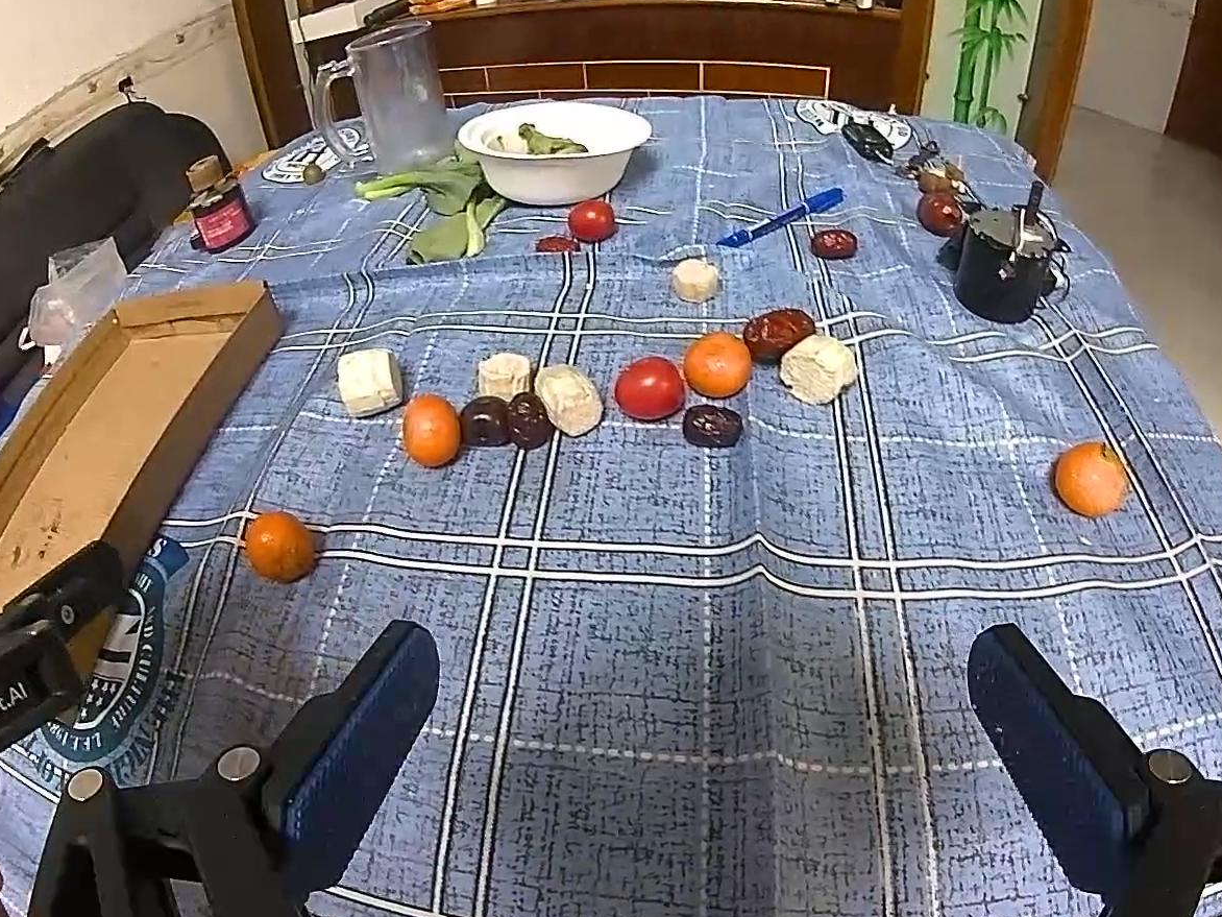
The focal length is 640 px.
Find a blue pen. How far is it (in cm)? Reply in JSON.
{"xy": [830, 198], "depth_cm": 46.6}
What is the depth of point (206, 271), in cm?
43.0
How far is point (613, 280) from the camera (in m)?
0.396
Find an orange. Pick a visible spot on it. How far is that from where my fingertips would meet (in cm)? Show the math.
Where the fingertips would meet: pixel (707, 616), depth ≈ 12.9 cm
Orange: pixel (714, 363), depth ≈ 30.6 cm
Ahead = object depth - fingertip depth = 30.6 - 12.9 = 17.7 cm
Right of the fingertips ≈ 0.5 cm
Down from the fingertips ≈ -7.3 cm
Distance = √(ahead² + right² + down²) = √(17.7² + 0.5² + (-7.3)²) = 19.2 cm
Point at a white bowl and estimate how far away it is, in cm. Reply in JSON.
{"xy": [535, 179], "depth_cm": 42.9}
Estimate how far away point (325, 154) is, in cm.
58.3
